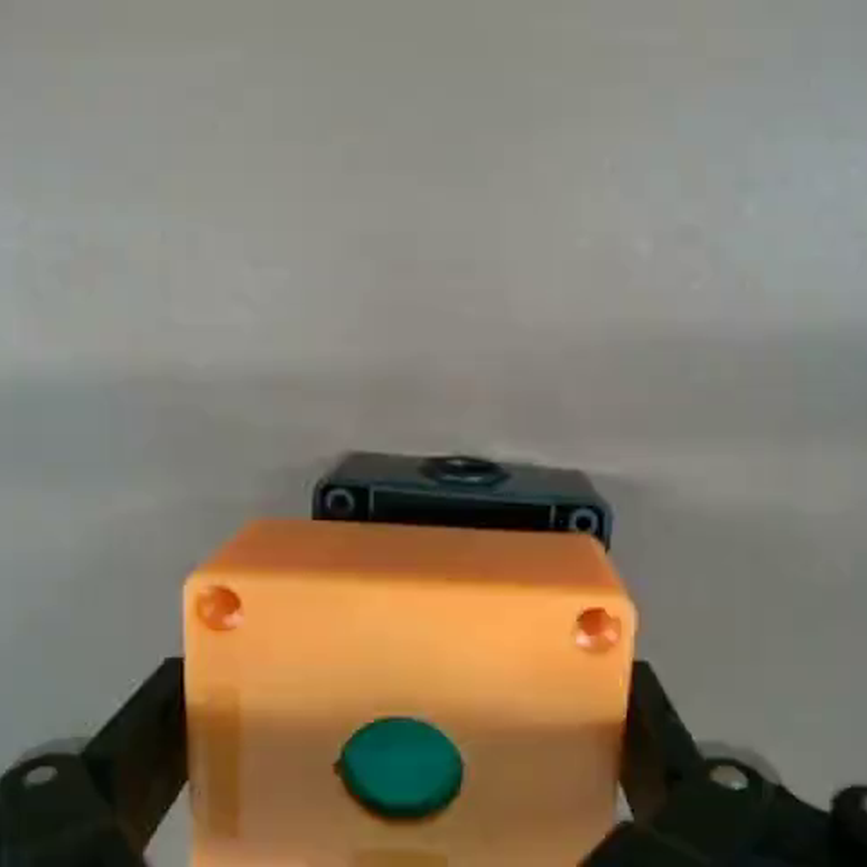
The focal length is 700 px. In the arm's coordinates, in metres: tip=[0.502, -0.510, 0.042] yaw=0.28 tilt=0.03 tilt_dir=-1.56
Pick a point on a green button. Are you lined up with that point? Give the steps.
Green button: pixel (400, 761)
Going straight down, the gripper lands at: (412, 670)
Gap right in the picture ≈ 0.001 m
Gap up in the picture ≈ 0.004 m
Picture right, in the arm's axes = (cos(yaw), sin(yaw)) = (cos(0.28), sin(0.28)) = (0.961, 0.276)
Picture up, in the arm's axes = (-sin(yaw), cos(yaw)) = (-0.276, 0.961)
Move = gap right × picture right + gap up × picture up = 0.001 × (0.961, 0.276) + 0.004 × (-0.276, 0.961) = (0.000, 0.004) m
New position = tip + move = (0.502, -0.510) + (0.000, 0.004) = (0.502, -0.506) m
Length of the move = √(0.000² + 0.004²) = 0.004 m
Lined up (within 0.02 m)? 0.004 < 0.02, so yes
